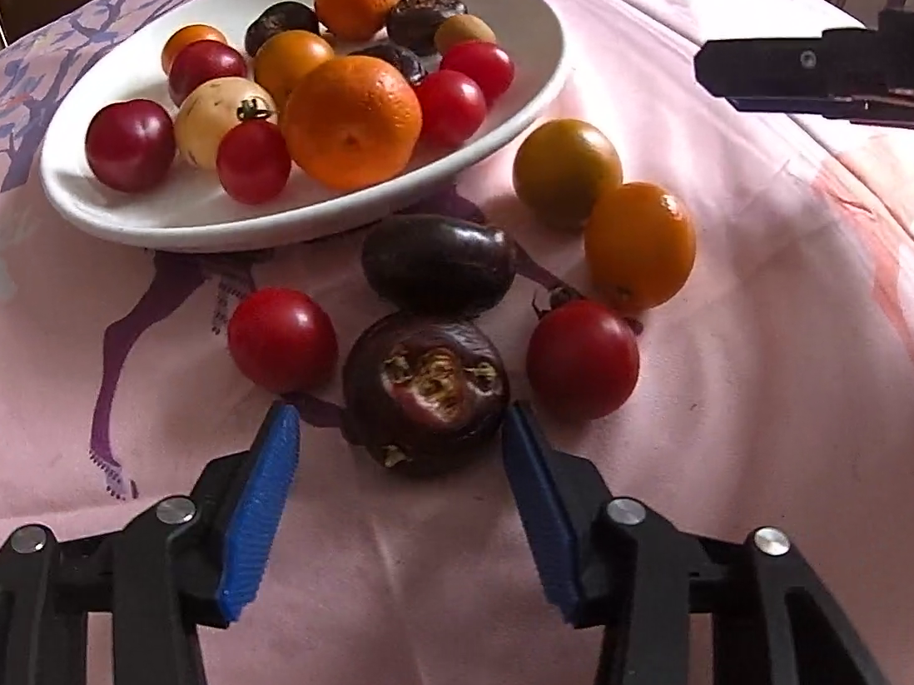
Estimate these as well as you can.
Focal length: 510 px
1. Measuring distance in pixels from the image's bottom edge, which of the dark mangosteen located at x=424, y=394 or the dark plum-like fruit located at x=439, y=265 is closer?
The dark mangosteen.
2. Would pulling the dark mangosteen located at x=424, y=394 toward the red tomato located at x=282, y=340 mean dragging it to the right in the image?
No.
3. Spin the picture a full turn in its own plane. Which side of the red tomato located at x=282, y=340 is the dark mangosteen located at x=424, y=394 on then, left or right?
Right.
